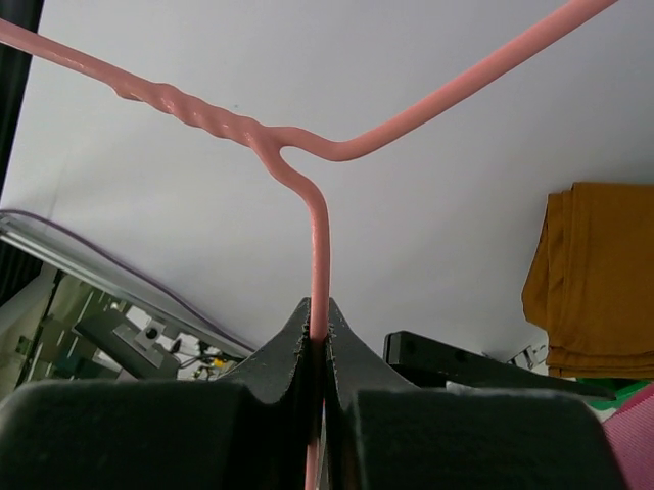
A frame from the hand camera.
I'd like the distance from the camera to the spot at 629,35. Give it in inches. 19.6 in.
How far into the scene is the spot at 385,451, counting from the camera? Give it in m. 0.031 m.
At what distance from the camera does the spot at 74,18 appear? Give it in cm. 55.0 cm.
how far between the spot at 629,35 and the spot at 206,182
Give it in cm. 62.5 cm.
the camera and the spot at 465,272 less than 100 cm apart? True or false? True.
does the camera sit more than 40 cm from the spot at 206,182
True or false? True.
